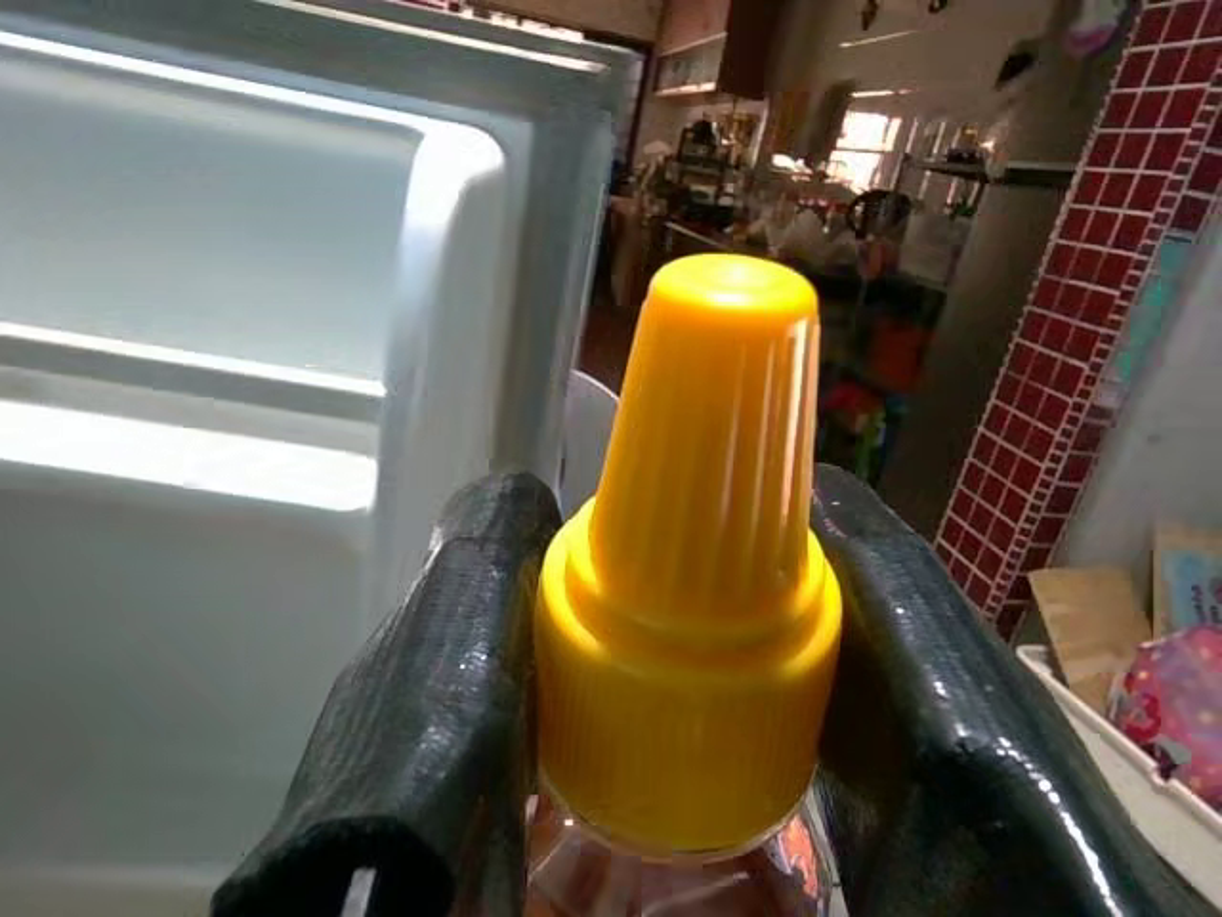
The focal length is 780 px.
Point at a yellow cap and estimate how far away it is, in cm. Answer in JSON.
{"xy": [699, 556], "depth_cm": 6.3}
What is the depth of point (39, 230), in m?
0.329
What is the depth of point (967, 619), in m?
0.067
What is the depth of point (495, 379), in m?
0.373
